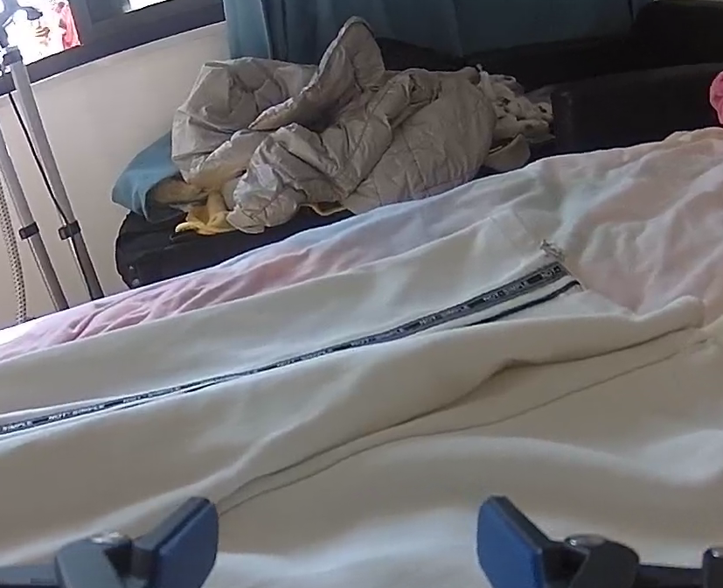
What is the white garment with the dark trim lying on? It is lying on a pastel-coloured cover that looks like bedding.
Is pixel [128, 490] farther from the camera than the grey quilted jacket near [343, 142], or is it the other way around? the grey quilted jacket near [343, 142]
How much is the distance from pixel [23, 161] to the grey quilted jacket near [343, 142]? 2.8 feet
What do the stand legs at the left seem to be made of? Metal, with dark plastic-looking clips
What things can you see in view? I can see a white garment with a dark striped trim, a pastel bed cover, a pile of clothes, a blue curtain, metal stand legs and part of a window.
